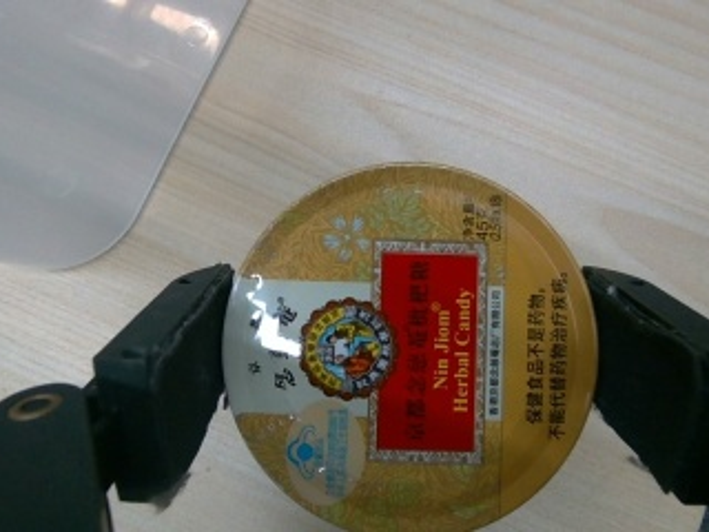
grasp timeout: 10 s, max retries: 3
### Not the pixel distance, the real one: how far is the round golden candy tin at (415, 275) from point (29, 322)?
roughly 131 mm

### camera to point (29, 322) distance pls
That's 148 mm.

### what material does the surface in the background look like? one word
Wood

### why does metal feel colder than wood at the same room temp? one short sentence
Metal conducts heat away from your skin faster than wood does.

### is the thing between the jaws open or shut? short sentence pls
It is shut.

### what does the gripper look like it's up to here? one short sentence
It seems to be grasping a round tin between its two fingers.

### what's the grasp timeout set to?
10 s

